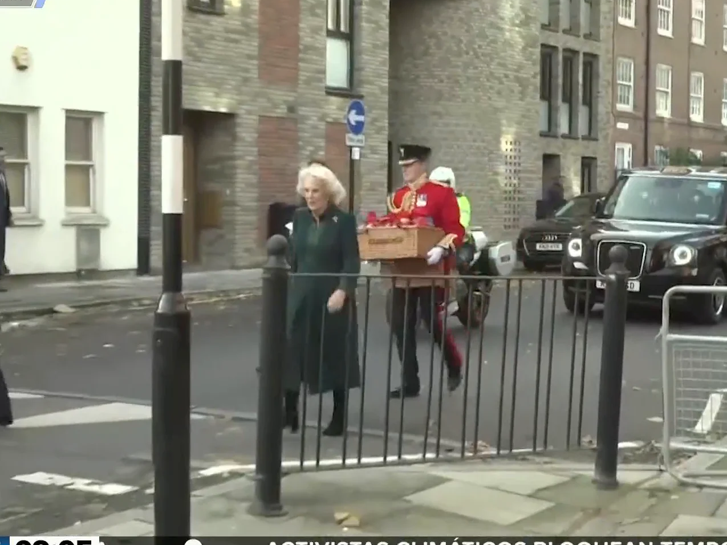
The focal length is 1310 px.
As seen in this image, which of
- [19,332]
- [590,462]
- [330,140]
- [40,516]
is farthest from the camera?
[330,140]

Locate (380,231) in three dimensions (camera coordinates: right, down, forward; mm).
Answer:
(129, -307, 9864)

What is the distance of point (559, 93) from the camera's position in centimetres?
3591

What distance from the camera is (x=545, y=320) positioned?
8.83 metres

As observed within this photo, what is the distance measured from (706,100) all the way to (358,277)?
4184 centimetres

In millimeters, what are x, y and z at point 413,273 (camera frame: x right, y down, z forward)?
(368, 10, 9572)

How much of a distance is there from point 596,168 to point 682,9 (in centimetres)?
946

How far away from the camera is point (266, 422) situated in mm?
5977

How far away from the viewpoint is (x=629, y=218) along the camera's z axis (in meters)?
16.6

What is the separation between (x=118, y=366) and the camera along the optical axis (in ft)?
37.9

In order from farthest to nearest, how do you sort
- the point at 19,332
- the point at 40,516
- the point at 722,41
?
the point at 722,41
the point at 19,332
the point at 40,516

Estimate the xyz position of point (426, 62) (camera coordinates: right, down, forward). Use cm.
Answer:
(156, -518, 3216)

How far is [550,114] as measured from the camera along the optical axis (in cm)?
3605

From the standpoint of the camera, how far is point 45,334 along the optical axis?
14.2 meters

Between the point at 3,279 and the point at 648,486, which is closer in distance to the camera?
the point at 648,486

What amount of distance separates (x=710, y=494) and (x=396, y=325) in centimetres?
215

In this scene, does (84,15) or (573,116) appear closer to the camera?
(84,15)

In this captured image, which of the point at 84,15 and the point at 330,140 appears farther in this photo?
the point at 330,140

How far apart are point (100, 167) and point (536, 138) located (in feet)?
51.5

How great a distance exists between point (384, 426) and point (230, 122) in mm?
16537

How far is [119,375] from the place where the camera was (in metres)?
11.0

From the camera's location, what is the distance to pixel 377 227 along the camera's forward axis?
9.99 meters

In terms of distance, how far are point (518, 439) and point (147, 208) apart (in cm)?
1497
